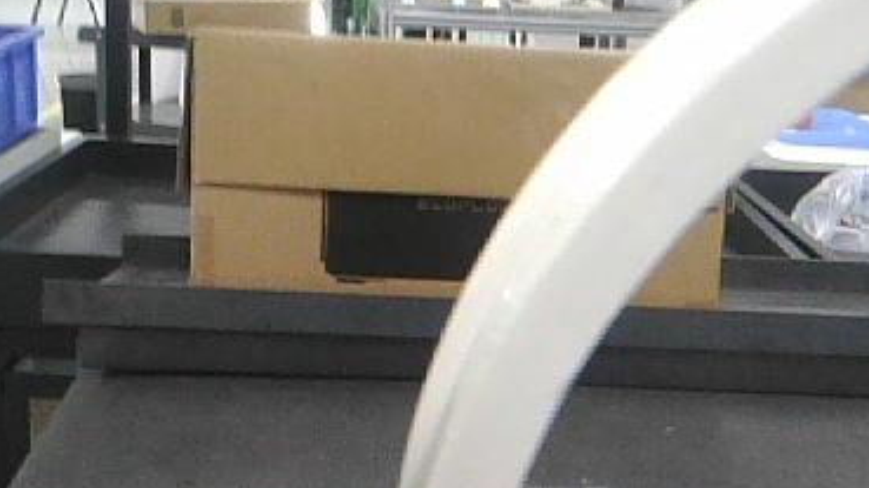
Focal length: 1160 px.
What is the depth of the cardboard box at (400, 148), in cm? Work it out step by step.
True size ≈ 21.6 cm
Endpoints: (393, 292), (406, 43)
Size in the image = √((406 - 393)² + (292 - 43)²) = 249 px
Depth = focal length · true size / size in the image = 1160 · 21.6 / 249 = 100.6 cm
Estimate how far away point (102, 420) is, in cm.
92.6
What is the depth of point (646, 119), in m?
0.079
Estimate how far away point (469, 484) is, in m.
0.083
